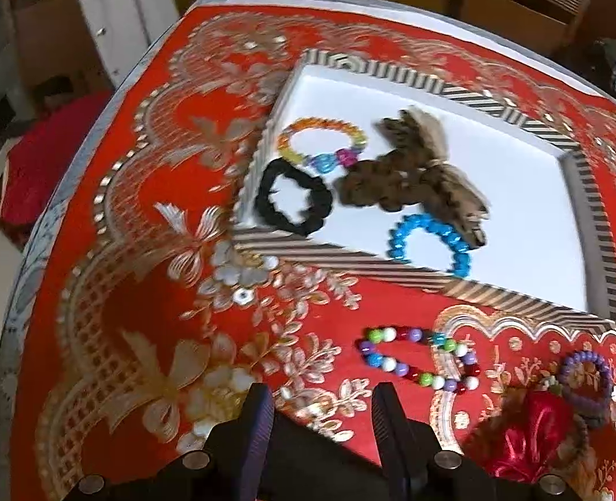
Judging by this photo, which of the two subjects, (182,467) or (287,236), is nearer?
(182,467)

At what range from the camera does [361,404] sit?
208 millimetres

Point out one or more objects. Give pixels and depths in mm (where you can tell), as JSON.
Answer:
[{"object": "orange bracelet", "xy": [321, 145]}, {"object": "brown scrunchie", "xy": [416, 179], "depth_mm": 272}, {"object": "red worktop", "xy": [139, 272], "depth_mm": 239}, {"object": "black block", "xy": [324, 486], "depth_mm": 160}, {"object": "black scrunchie", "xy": [292, 197], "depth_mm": 275}, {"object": "tray", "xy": [578, 214], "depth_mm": 306}]

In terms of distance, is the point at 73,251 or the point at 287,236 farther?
the point at 73,251

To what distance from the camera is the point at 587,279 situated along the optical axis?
0.269 meters

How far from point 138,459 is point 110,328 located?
91 mm

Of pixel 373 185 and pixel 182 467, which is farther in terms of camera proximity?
pixel 373 185

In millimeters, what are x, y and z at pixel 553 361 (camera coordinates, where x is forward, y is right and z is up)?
(231, 203, -84)

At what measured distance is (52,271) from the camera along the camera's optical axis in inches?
9.17

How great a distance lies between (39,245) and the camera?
0.245 m

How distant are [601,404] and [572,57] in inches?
40.02

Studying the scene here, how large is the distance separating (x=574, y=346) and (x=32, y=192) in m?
1.012

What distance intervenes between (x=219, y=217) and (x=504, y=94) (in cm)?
41.2

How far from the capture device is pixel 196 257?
248mm

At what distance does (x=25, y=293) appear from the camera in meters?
0.223

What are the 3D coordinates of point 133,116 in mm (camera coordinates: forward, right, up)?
(317, -178, 142)

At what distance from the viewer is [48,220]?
25.6cm

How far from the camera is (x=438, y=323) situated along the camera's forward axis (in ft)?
0.786
